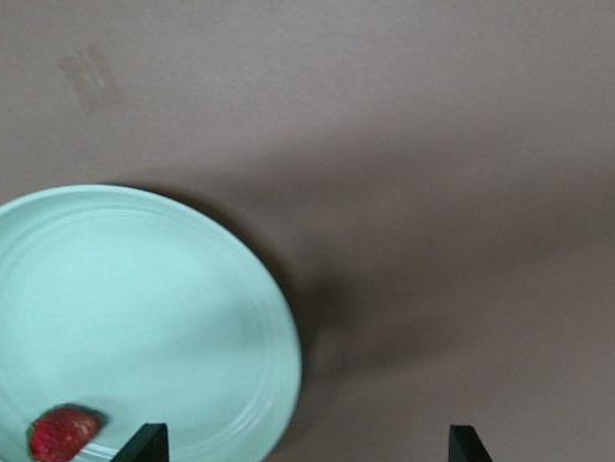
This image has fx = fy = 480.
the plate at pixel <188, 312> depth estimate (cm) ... 27.6
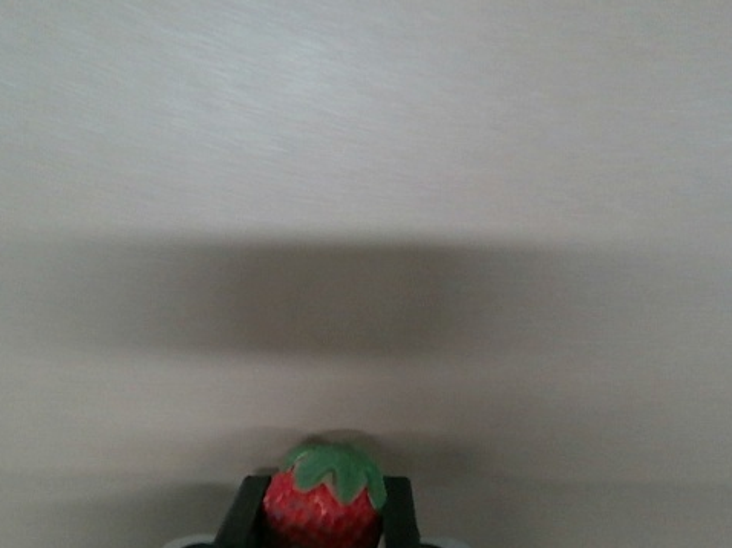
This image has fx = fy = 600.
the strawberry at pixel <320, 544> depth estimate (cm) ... 13.4
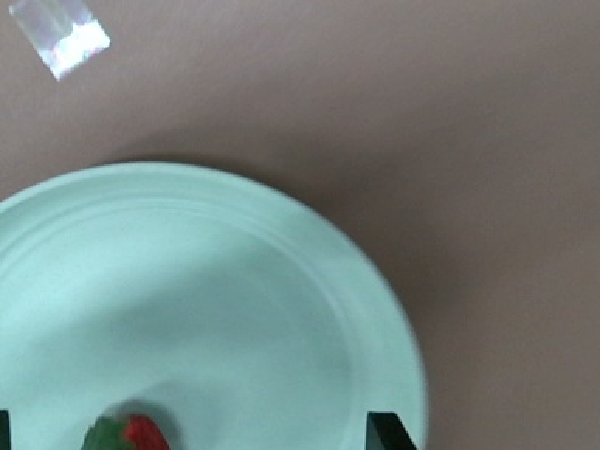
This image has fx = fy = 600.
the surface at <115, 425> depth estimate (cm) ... 22.9
